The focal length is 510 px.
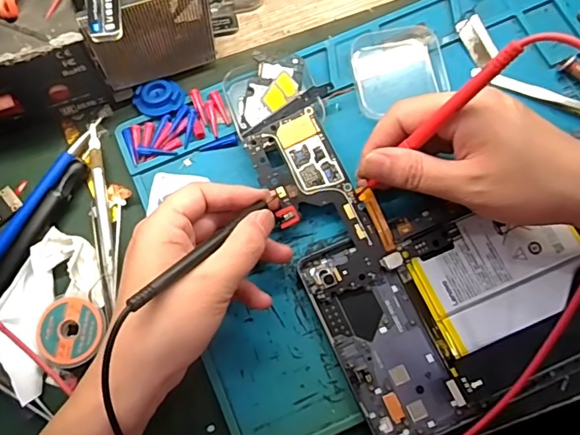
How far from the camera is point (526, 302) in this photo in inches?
12.91

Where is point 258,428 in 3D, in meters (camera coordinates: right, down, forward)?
(-0.020, 0.129, 0.316)

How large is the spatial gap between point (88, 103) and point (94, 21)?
8.2 centimetres

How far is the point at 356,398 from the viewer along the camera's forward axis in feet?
1.045

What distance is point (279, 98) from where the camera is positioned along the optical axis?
35.4cm

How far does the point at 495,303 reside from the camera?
13.10 inches

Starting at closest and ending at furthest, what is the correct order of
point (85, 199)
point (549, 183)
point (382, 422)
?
point (549, 183) → point (382, 422) → point (85, 199)

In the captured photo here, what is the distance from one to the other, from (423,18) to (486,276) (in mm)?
197

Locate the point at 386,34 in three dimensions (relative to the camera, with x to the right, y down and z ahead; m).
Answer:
(0.071, -0.137, 0.384)

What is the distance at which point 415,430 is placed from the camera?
1.033 feet

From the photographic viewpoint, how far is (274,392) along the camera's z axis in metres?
0.322

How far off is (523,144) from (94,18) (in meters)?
0.243

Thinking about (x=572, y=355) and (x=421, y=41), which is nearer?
(x=572, y=355)

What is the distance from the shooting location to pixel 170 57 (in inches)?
13.55

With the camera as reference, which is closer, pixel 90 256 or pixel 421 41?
pixel 90 256

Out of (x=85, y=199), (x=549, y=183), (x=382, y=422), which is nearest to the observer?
(x=549, y=183)

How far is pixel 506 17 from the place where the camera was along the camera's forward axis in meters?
0.394

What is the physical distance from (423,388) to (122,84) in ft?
0.943

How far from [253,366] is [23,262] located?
167mm

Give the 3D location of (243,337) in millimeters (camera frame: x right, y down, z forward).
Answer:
(-31, 78, 329)

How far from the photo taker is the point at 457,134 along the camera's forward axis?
285mm

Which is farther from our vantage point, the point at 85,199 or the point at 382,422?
the point at 85,199

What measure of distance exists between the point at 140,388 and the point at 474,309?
21.1 centimetres
